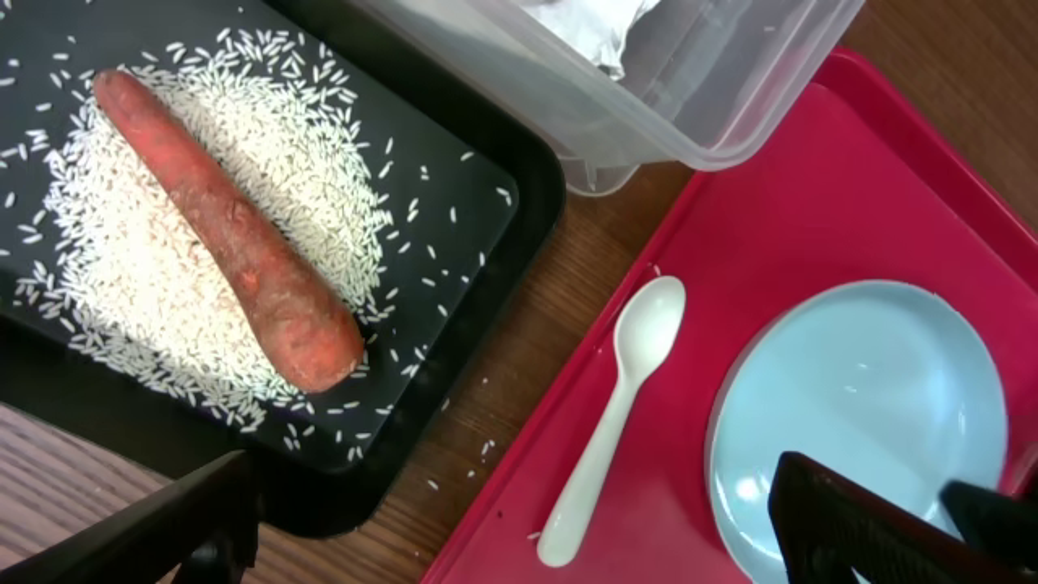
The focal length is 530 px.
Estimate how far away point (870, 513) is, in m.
0.070
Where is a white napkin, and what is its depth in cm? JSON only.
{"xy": [600, 25], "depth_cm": 22.4}
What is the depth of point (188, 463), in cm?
20.7
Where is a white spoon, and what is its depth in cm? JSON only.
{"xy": [617, 412], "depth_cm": 26.2}
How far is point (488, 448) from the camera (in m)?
0.265
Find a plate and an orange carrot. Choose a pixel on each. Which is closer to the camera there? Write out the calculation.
Plate: at (858, 424), depth ≈ 30.4 cm
Orange carrot: at (227, 227), depth ≈ 20.0 cm
Comparison: 20.0 < 30.4
Answer: orange carrot
